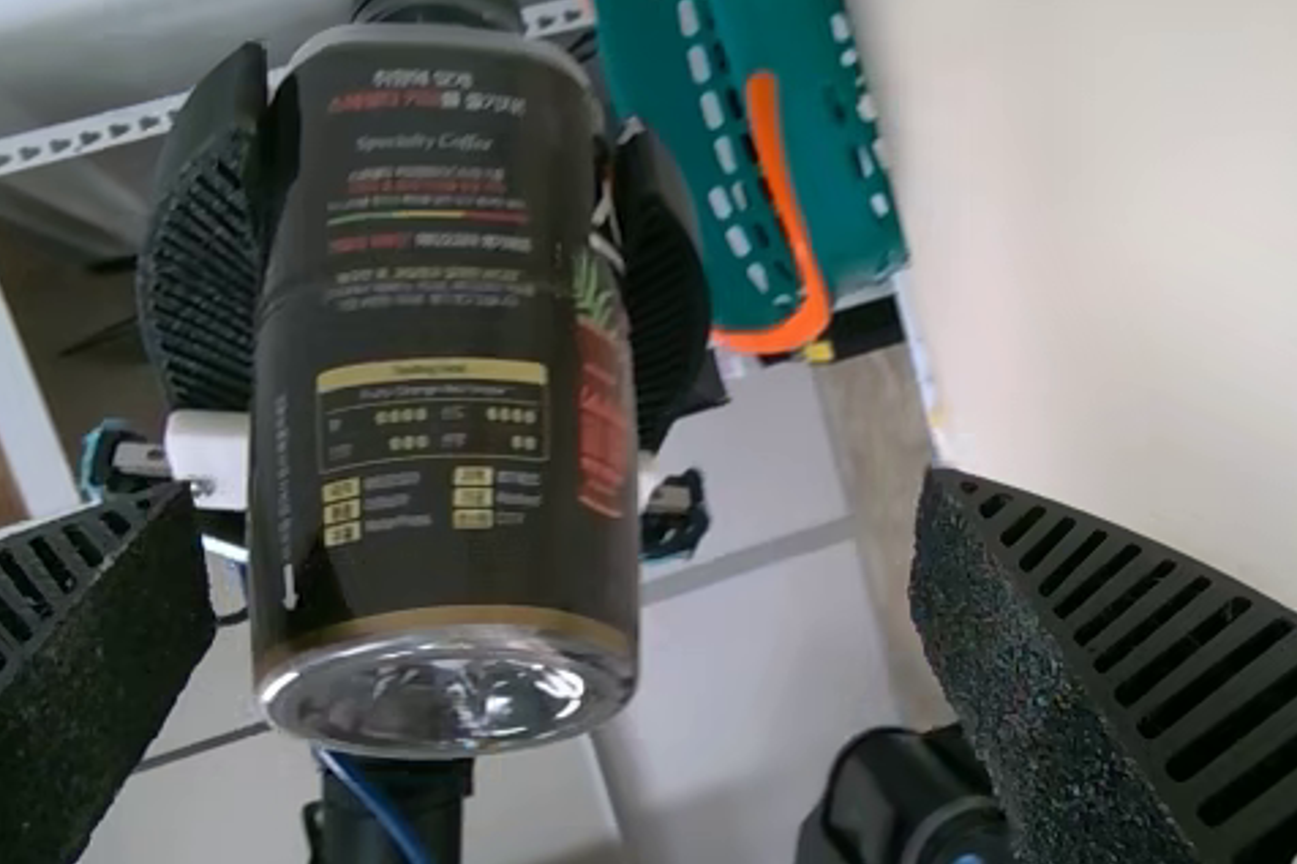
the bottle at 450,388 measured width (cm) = 6.0
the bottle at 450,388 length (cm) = 12.7
